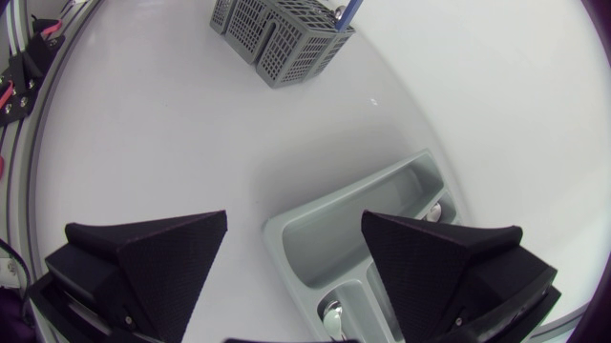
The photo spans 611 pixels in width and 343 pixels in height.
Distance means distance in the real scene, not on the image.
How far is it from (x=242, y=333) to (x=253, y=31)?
39.5 cm

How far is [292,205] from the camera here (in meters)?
0.250

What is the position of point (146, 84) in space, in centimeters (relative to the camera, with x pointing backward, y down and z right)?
(-22.7, -10.2, -20.1)

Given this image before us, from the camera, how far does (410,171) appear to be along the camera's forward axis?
396 mm

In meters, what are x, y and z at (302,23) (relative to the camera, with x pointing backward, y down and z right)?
(-0.244, -0.180, 0.007)

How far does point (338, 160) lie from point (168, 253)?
0.287 meters

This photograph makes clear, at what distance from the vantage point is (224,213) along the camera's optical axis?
98mm

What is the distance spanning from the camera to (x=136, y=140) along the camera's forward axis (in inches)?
7.58

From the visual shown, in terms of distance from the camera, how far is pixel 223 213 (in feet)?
0.318

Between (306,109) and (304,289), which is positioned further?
(306,109)

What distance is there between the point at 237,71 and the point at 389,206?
322 millimetres

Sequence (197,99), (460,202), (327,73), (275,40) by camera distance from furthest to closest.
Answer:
(460,202)
(327,73)
(275,40)
(197,99)

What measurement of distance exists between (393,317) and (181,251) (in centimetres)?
28.8

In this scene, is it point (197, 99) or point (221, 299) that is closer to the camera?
point (221, 299)

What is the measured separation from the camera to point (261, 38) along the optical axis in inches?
11.57

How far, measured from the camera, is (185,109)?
24.0cm

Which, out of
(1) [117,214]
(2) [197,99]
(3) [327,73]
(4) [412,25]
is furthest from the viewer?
(4) [412,25]

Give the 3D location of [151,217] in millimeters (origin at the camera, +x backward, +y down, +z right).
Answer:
(-169, 55, -140)

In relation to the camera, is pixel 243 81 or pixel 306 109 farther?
pixel 306 109

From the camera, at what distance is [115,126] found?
0.184 metres

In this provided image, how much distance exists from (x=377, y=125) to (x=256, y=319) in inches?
15.87

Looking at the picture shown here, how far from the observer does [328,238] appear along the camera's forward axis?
9.73 inches

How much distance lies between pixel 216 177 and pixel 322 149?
159 mm
